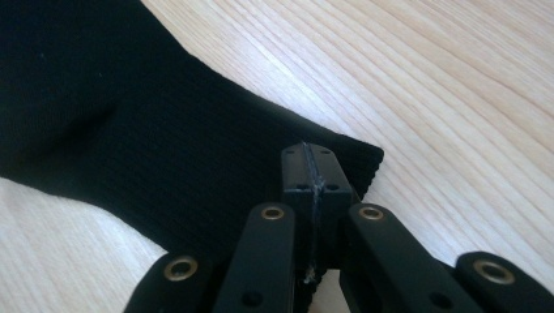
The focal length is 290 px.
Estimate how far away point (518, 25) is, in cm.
14.6
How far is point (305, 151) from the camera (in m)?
0.096
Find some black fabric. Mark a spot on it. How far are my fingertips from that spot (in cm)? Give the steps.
Where the fingertips would meet: pixel (299, 172), depth ≈ 11.2 cm
Black fabric: pixel (137, 136), depth ≈ 10.2 cm
Ahead = object depth − fingertip depth = 10.2 − 11.2 = -1.0 cm
Right of the fingertips ≈ -5.9 cm
Down from the fingertips ≈ -1.4 cm
Distance = √(ahead² + right² + down²) = √((-1.0)² + (-5.9)² + (-1.4)²) = 6.1 cm
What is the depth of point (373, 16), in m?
0.147
